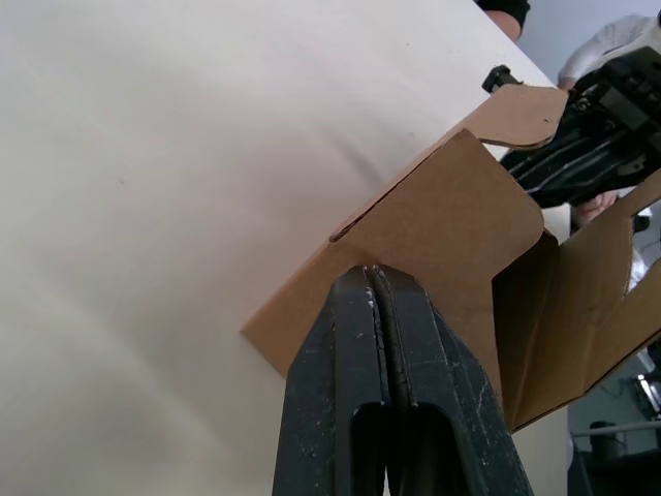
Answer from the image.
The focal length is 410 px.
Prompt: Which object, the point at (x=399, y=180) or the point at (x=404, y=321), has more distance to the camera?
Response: point at (x=399, y=180)

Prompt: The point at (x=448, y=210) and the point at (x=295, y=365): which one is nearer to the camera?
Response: point at (x=295, y=365)

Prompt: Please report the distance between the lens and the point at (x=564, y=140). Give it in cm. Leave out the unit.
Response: 16.8

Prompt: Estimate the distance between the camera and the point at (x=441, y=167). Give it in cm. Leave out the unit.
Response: 10.7

